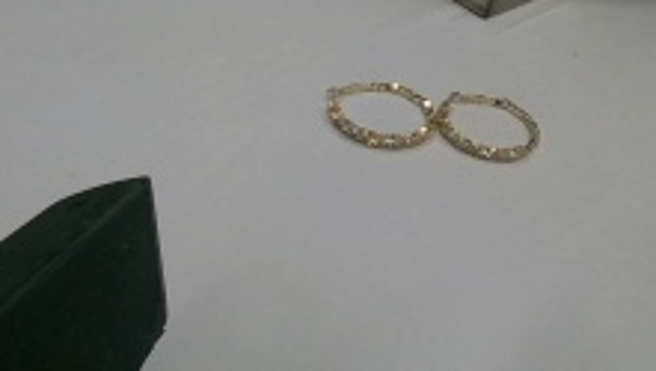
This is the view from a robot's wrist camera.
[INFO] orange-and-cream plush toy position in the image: Can't see any orange-and-cream plush toy
[INFO] earrings position in the image: x=431, y=120
[INFO] the point at x=194, y=354 z distance from camera: 0.176 m
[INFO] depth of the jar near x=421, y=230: Not visible
